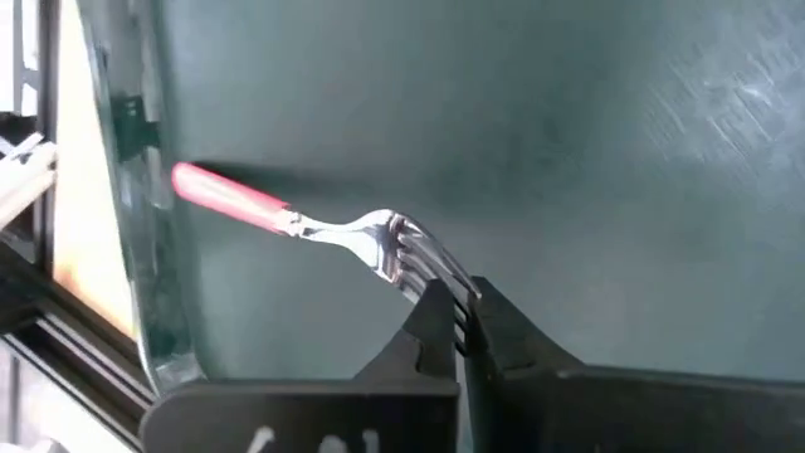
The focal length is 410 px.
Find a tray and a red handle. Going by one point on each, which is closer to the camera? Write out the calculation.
Tray: at (574, 127), depth ≈ 14.2 cm
Red handle: at (203, 188), depth ≈ 19.2 cm
Depths: 14.2 < 19.2
Answer: tray
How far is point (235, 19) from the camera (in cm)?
17.4
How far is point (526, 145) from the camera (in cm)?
15.0
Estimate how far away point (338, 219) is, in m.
0.188
